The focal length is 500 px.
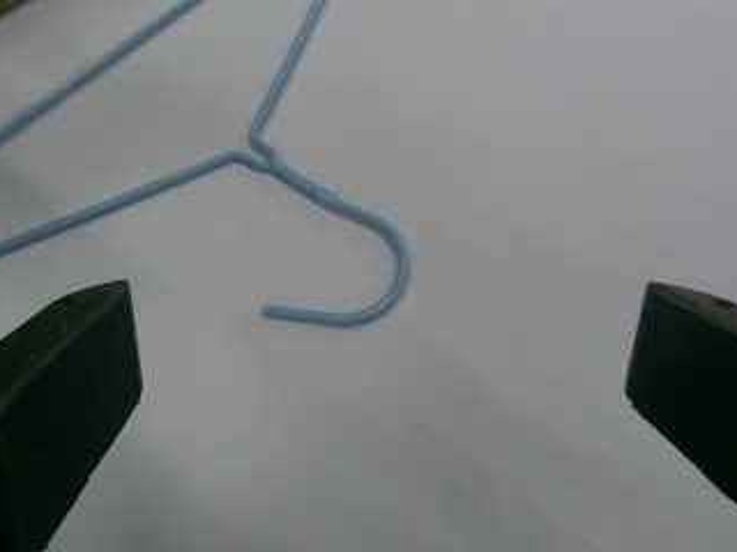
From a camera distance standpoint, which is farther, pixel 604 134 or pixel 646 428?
pixel 604 134

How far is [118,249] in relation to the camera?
20.3cm

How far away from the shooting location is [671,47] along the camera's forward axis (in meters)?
0.255

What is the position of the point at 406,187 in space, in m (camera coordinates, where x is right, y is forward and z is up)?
(0.016, 0.217, 0.038)

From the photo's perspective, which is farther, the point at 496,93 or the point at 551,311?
the point at 496,93

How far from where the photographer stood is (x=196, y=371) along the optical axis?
0.594ft

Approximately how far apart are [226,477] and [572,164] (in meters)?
0.187

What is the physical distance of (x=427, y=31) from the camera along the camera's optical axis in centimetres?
26.1

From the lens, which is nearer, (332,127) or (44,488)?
(44,488)

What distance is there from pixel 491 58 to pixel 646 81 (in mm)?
72

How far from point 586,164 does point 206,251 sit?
166 millimetres

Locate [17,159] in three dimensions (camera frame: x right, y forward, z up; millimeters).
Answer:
(-166, 224, 55)

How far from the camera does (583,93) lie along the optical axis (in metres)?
0.240

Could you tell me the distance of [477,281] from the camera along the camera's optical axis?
0.646 ft

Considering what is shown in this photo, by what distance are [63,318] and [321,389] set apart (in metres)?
0.114

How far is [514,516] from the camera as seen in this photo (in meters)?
0.161

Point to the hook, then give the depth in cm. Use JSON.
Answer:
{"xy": [401, 263], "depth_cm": 19.9}

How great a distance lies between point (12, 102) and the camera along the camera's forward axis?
240 millimetres
